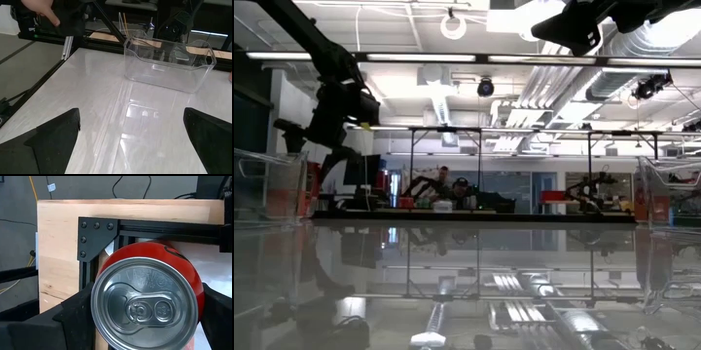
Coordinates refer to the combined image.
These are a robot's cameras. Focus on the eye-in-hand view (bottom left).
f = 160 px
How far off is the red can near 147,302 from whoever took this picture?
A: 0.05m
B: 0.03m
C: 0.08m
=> C
